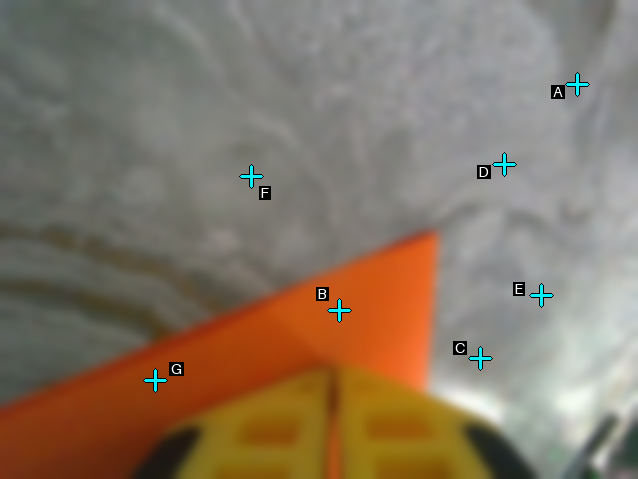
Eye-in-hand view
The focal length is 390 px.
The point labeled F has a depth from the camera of 0.064 meters.
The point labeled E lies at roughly 0.167 meters from the camera.
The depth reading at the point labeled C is 0.147 meters.
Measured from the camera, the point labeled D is 0.113 meters away.
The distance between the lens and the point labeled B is 0.086 meters.
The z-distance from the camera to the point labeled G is 0.063 meters.
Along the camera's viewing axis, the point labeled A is 0.127 meters out.
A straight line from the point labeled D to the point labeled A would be 0.044 meters long.
